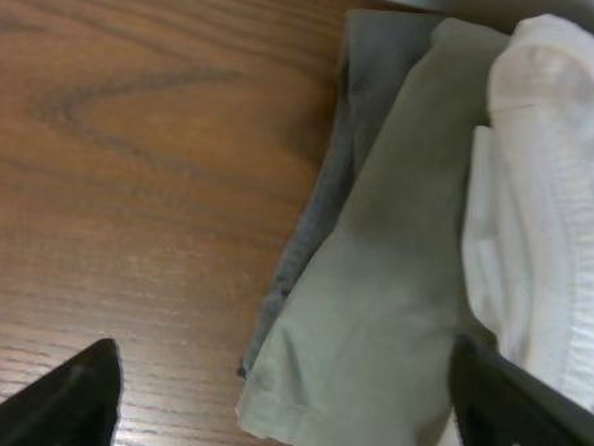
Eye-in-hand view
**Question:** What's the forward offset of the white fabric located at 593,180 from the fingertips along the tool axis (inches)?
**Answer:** 2.7 inches

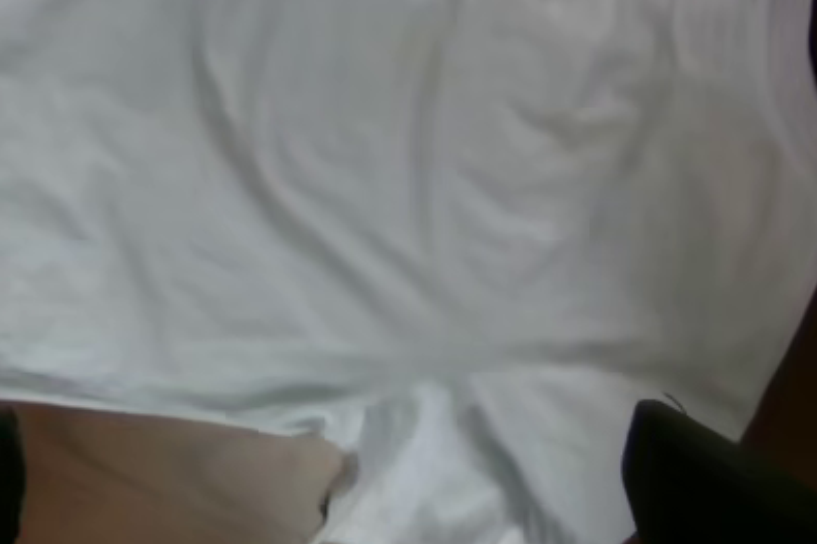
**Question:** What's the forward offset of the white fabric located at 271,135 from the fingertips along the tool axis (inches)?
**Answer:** 11.3 inches

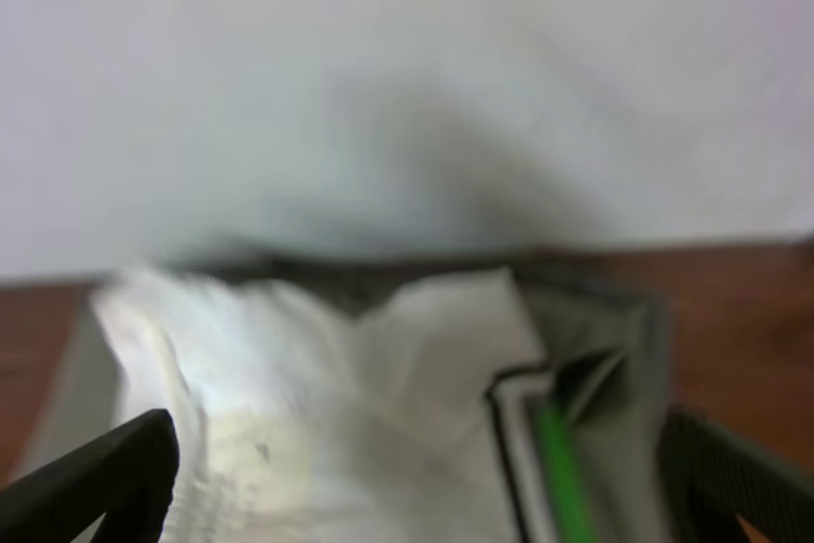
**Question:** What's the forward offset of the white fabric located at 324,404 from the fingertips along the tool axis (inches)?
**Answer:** 3.5 inches

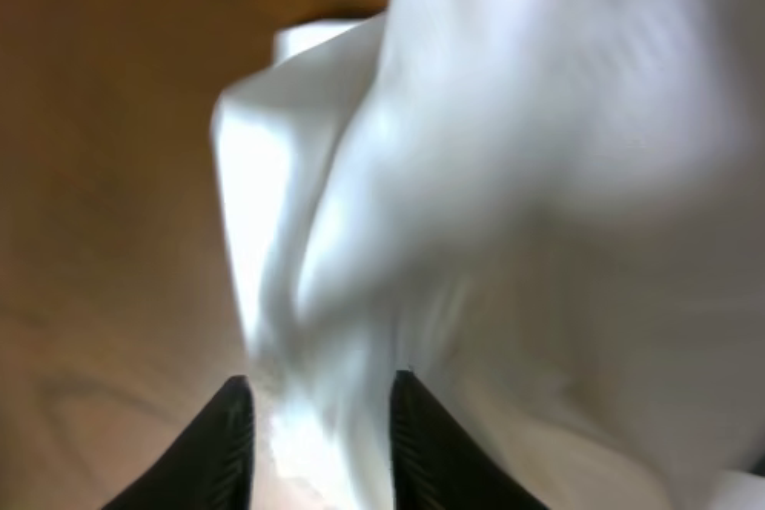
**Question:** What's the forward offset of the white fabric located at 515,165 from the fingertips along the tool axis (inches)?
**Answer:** 3.5 inches

